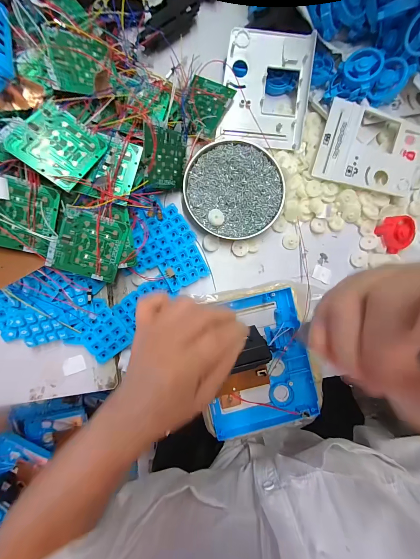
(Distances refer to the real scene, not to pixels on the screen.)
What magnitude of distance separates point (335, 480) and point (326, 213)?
1.027 feet

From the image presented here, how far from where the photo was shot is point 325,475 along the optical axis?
23.0cm

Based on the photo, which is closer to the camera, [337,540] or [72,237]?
[337,540]

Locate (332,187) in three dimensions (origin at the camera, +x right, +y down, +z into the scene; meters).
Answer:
(0.176, -0.133, 0.354)

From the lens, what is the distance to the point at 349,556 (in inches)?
6.87

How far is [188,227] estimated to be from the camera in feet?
1.135

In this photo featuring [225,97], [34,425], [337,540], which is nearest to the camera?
[337,540]

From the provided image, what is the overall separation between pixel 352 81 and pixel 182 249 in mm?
332

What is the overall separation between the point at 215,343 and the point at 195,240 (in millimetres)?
192

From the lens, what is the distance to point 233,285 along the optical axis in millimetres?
354

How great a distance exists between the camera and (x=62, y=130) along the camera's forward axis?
0.827 feet

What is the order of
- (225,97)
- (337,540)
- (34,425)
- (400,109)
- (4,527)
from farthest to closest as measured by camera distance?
(34,425), (400,109), (225,97), (4,527), (337,540)

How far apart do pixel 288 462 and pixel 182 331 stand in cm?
19.5

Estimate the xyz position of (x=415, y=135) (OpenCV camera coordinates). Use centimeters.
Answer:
(29.9, -21.0, 35.7)

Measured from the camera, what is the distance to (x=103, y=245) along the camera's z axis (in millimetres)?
281

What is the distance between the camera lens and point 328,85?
35.9 cm

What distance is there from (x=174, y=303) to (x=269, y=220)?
199mm

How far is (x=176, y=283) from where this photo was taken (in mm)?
335

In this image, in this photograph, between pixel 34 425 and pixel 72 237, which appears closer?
pixel 72 237

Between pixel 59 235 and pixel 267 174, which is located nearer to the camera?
pixel 59 235

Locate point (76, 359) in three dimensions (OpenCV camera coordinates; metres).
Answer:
(-0.175, 0.105, 0.321)

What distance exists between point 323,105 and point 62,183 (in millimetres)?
374

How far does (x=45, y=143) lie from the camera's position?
0.797ft
